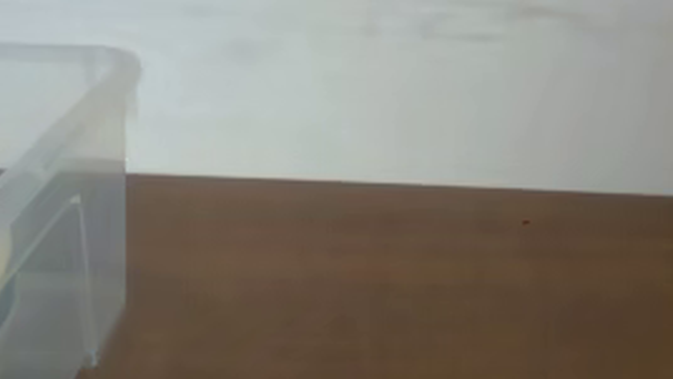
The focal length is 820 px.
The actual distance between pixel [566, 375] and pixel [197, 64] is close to 342 mm.
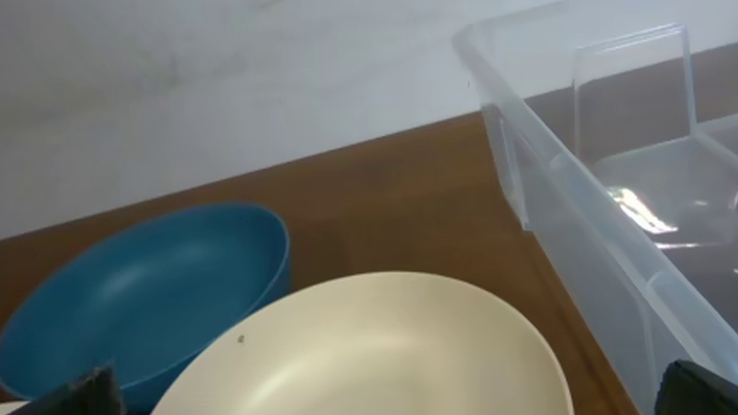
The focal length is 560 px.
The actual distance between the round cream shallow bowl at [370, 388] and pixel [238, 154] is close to 367 mm.
